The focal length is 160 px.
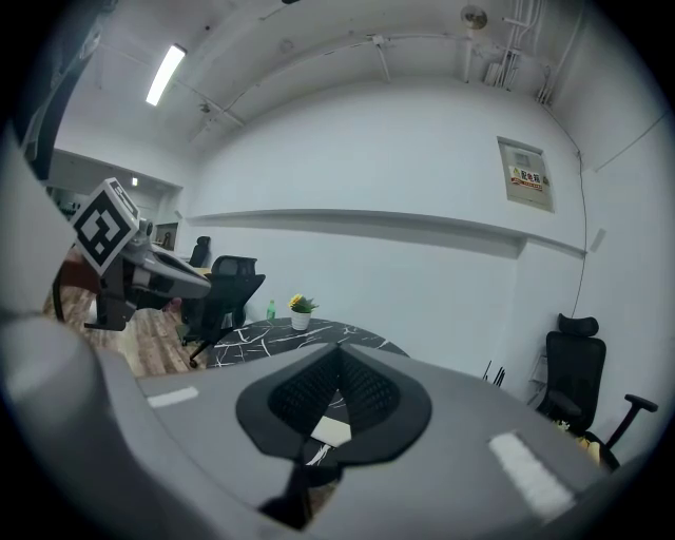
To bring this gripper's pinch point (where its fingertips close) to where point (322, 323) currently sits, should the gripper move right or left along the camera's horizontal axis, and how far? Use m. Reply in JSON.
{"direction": "left", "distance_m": 0.105}

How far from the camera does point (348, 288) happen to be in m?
1.208

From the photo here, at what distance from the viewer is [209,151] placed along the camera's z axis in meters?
2.307

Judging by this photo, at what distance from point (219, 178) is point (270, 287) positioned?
6.492 feet

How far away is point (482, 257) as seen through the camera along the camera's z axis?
85.0 cm

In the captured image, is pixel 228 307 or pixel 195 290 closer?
pixel 195 290

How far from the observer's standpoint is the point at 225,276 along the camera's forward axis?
0.913 metres

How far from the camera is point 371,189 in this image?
40.38 inches

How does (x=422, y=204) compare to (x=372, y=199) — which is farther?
(x=372, y=199)

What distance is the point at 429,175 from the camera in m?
0.876

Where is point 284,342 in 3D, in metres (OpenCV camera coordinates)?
(-0.242, 0.328, 0.618)

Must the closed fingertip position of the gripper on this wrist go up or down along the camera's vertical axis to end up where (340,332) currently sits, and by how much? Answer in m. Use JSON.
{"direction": "down", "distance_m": 0.308}

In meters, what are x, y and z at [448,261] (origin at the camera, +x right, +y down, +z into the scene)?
(0.717, -0.030, 0.942)

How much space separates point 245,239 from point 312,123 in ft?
4.887

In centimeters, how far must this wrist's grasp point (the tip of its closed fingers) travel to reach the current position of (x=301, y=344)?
61.8

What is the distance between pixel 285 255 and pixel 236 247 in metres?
0.884

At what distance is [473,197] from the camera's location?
774mm

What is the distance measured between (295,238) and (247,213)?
773 millimetres

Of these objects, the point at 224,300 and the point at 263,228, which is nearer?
the point at 224,300

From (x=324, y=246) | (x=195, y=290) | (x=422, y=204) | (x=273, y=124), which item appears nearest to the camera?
(x=195, y=290)

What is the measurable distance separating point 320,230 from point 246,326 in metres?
0.933

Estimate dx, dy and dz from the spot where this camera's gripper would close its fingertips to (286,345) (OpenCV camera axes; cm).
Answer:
(-22.0, 27.9, 49.3)

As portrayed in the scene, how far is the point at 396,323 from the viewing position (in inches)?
41.68

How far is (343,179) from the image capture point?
1110 mm

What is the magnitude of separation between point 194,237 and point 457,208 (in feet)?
13.233

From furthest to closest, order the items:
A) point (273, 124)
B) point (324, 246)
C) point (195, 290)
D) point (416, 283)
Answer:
point (273, 124), point (324, 246), point (416, 283), point (195, 290)

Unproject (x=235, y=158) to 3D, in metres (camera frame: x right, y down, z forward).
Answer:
(-1.506, -1.529, 1.777)
